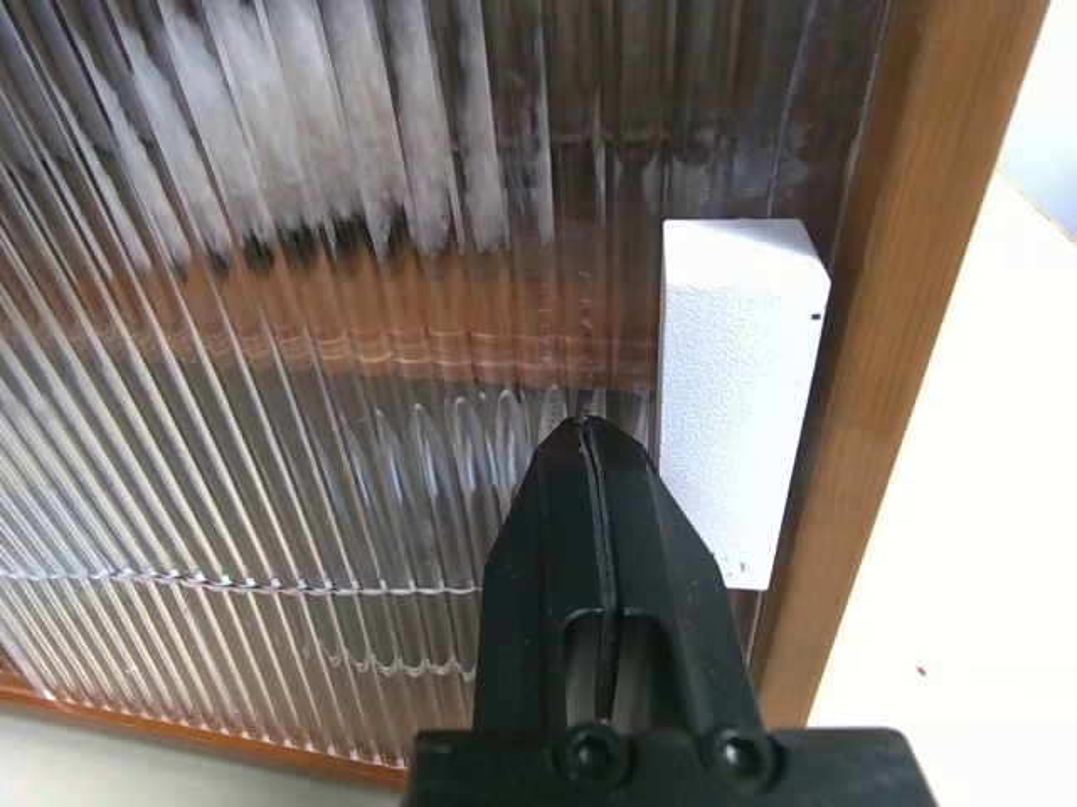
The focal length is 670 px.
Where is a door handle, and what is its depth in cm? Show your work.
Pixel: (739, 395)
Edge pixels: (658, 402), (806, 406)
Apparent size = √((806 − 658)² + (406 − 402)²) = 148 px
Actual size ≈ 1.9 cm
Distance from the camera = focal length × actual size / apparent size = 670 × 1.9 / 148 = 8.6 cm
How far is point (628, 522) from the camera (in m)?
0.077
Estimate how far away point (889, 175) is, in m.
0.078
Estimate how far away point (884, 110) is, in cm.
7.7
